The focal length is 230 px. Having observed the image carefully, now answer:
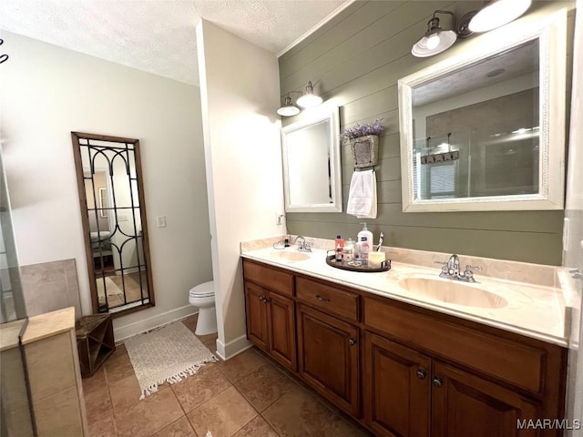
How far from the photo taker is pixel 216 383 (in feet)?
5.58

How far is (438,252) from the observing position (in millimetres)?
1380

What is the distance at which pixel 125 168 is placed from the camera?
2.30 metres

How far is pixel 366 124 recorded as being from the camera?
1586 mm

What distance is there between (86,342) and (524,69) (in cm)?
318

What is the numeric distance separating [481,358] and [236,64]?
2403 mm

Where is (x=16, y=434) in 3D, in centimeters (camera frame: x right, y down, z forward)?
(-94, 74, 80)

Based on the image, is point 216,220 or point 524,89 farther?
point 216,220

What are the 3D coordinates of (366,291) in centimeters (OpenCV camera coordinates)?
(38, 37, 117)

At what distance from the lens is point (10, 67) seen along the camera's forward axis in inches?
69.1

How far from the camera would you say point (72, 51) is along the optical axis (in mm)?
2016

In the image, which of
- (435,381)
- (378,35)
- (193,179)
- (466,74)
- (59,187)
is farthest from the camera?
(193,179)

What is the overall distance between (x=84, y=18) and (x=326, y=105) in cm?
185

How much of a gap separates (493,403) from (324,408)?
98 centimetres

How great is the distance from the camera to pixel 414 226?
1.48 meters

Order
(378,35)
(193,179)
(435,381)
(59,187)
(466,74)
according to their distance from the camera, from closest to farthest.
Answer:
(435,381) < (466,74) < (378,35) < (59,187) < (193,179)

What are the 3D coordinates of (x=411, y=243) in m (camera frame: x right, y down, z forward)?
(0.77, 0.16, 1.50)

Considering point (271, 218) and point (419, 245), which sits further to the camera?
point (271, 218)

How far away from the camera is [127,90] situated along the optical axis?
2.30 meters

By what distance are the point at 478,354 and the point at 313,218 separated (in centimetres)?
142

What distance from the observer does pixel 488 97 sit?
118 centimetres

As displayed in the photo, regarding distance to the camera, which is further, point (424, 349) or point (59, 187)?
point (59, 187)

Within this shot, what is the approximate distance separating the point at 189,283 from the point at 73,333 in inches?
71.5
